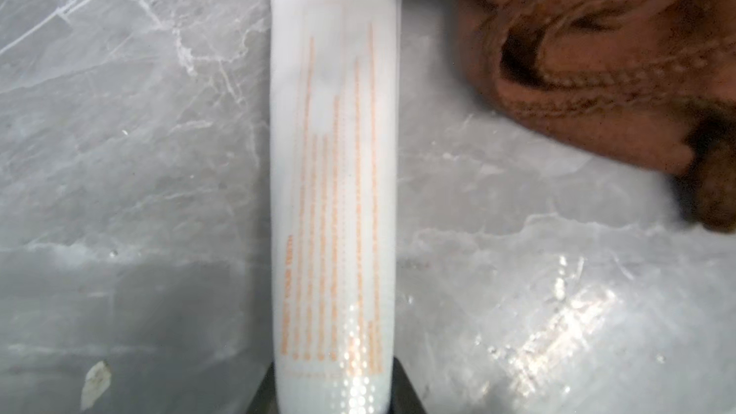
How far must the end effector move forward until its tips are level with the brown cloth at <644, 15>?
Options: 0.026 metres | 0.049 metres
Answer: 0.049 metres
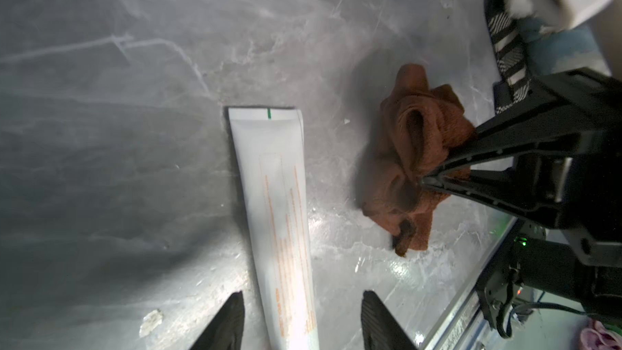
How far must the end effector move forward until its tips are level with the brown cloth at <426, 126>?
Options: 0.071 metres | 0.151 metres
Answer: 0.071 metres
